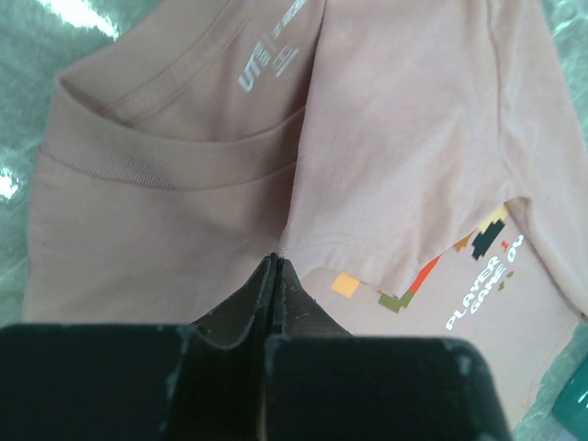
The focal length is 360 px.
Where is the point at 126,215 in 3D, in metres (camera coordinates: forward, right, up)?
(0.157, -0.073, 0.003)

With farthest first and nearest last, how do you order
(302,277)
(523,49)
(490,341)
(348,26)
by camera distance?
(490,341), (523,49), (302,277), (348,26)

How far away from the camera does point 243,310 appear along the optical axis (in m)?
0.089

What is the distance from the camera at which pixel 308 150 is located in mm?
178

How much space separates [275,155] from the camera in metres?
0.182

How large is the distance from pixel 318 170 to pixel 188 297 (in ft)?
0.308

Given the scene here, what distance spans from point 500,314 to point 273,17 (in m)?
0.365

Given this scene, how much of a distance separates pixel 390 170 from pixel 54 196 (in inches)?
6.55

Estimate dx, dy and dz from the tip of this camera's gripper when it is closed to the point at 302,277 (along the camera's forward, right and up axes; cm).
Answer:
(6.3, 1.2, -1.4)

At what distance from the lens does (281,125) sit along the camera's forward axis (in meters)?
0.177

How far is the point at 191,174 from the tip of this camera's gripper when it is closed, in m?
0.059

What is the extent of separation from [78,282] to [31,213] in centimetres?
3.5

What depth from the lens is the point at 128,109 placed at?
5.61 inches

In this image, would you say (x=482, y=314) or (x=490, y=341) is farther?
(x=490, y=341)

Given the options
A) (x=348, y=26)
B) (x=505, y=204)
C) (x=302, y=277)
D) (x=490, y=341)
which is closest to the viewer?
(x=348, y=26)

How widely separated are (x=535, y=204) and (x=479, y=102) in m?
0.134

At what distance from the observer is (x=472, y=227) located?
0.864 feet

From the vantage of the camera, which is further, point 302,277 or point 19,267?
point 302,277

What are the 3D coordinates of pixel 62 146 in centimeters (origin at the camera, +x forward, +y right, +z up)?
(13.6, -8.8, 2.9)

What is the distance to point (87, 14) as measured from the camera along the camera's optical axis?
0.126m

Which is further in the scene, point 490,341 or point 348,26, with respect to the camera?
point 490,341

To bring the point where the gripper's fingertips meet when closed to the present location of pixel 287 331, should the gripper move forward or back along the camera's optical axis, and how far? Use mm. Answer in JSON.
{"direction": "back", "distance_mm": 73}

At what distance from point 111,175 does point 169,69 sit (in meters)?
0.050

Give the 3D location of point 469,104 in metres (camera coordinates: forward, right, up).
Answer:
(0.223, 0.111, 0.074)

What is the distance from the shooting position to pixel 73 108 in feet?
0.437

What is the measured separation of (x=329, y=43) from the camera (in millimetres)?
169

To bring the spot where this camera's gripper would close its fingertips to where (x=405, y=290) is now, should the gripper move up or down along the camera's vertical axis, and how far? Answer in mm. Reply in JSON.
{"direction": "down", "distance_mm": 31}
